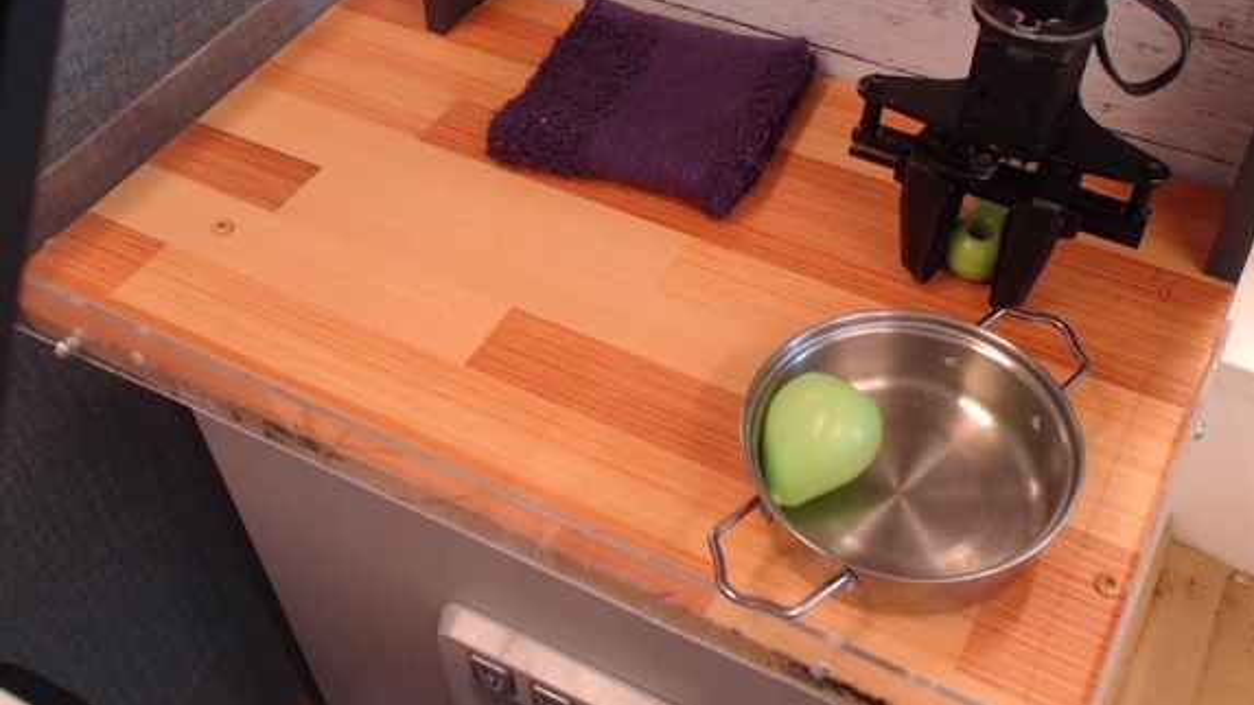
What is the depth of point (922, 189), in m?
0.447
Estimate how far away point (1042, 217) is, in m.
0.431
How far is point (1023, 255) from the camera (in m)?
0.443
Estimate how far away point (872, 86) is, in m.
0.446
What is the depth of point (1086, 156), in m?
0.422
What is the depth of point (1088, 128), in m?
0.434
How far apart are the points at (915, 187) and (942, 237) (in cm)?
3.2
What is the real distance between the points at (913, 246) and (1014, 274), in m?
0.036
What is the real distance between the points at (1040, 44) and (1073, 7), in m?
0.014
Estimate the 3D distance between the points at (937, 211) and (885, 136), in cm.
3.1
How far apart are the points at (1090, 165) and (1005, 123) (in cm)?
3.0
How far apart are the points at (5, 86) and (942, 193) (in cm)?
33.6
